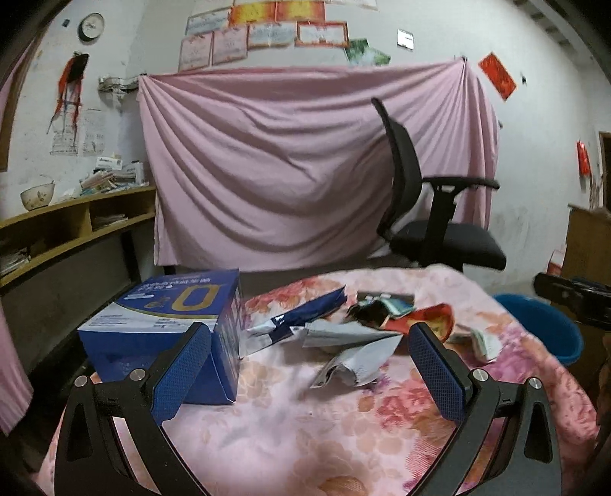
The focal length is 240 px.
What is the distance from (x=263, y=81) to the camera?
0.849m

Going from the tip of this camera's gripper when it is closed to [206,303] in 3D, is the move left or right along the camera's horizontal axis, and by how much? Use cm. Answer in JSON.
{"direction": "left", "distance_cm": 9.1}

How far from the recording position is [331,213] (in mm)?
1075

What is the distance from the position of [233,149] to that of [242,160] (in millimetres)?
73

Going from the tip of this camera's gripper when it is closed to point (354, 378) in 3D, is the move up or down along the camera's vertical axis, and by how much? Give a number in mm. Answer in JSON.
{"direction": "down", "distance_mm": 50}

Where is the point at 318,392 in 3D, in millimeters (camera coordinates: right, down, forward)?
(10, 119, 182)

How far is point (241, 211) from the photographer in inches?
40.95

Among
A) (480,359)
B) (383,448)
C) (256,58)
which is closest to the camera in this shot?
(383,448)

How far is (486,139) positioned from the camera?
880mm

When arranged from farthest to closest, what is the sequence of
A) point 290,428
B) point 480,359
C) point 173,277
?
point 173,277
point 480,359
point 290,428

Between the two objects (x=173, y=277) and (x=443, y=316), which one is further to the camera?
(x=173, y=277)

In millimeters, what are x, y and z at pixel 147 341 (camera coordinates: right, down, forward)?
(-121, 64, 140)

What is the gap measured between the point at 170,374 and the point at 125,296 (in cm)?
22.0

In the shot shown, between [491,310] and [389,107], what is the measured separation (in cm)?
107.2

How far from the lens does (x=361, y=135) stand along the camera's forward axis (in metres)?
0.974

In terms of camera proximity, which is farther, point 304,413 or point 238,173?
point 238,173

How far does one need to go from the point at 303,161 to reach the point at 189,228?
619mm

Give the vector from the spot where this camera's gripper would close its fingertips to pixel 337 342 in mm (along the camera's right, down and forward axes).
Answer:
(26, 37, 59)

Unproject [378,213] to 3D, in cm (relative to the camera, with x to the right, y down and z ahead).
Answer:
(34.6, -21.2, 107.6)

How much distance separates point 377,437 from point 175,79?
1441 mm

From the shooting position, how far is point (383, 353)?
0.571ft

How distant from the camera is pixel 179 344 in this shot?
3.30 inches

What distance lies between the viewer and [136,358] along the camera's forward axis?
141mm

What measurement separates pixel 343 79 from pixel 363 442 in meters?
1.220

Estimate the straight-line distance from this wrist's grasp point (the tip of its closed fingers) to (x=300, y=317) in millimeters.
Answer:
124

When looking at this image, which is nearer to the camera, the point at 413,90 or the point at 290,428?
the point at 290,428

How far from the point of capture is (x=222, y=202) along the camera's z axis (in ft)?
3.329
